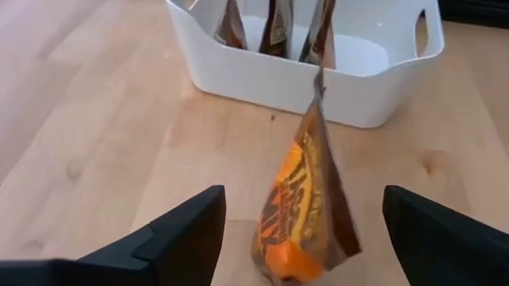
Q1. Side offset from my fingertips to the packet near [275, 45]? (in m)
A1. 0.010 metres to the left.

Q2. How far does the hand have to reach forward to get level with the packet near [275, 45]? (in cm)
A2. Roughly 15.6 centimetres.

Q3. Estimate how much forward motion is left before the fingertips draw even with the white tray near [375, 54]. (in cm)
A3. Roughly 23.6 centimetres.

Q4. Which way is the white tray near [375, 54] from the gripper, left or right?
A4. Right.

